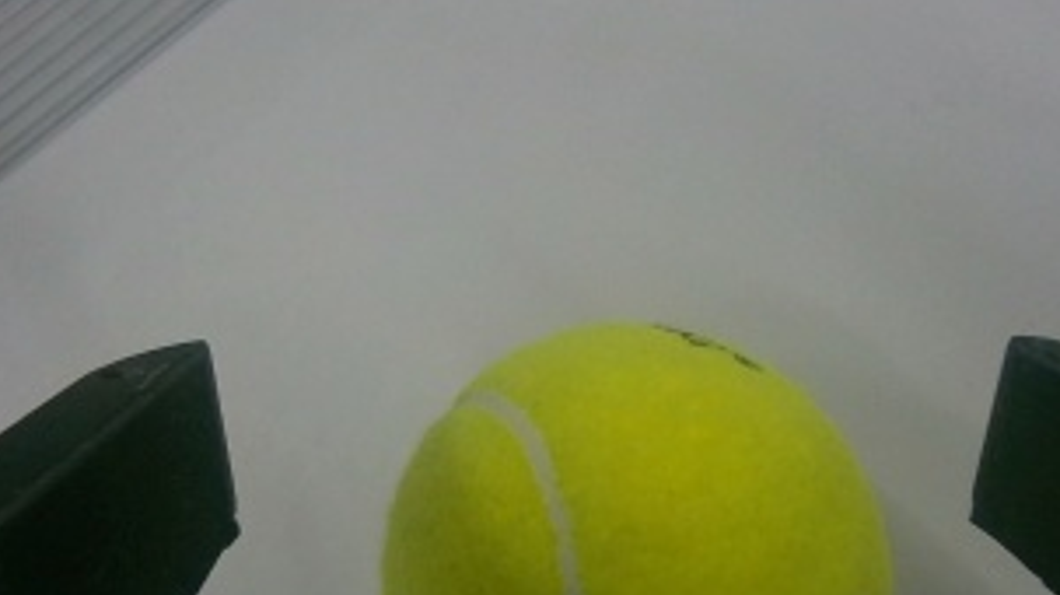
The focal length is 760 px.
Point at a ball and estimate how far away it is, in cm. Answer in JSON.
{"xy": [641, 554], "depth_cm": 7.5}
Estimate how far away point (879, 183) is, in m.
0.155
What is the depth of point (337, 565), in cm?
15.0
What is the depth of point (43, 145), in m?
0.222
